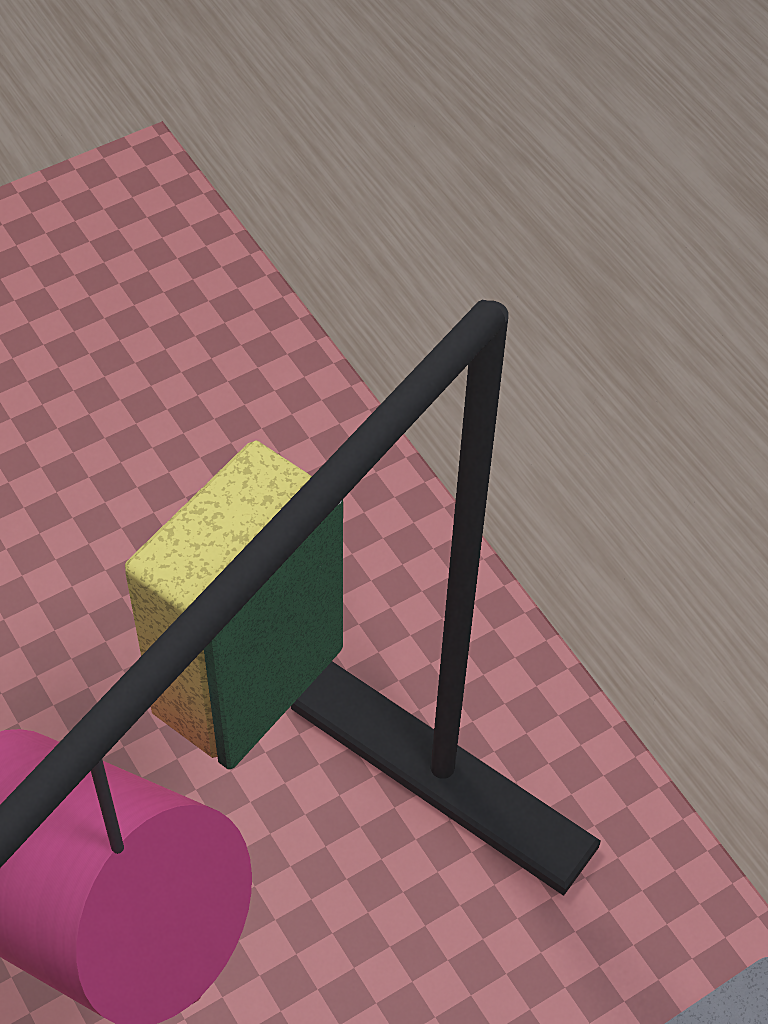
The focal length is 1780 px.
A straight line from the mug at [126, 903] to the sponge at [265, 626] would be ten centimetres long.
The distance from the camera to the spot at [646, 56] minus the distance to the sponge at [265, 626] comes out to one hundred eighty-eight centimetres.
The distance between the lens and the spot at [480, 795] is eighty-four centimetres.
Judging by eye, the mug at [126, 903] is fifty-five centimetres from the camera.
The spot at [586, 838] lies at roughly eighty-three centimetres from the camera.
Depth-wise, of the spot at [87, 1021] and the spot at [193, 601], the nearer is the spot at [193, 601].
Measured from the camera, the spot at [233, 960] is eighty centimetres away.
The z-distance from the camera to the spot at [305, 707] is eighty-six centimetres.
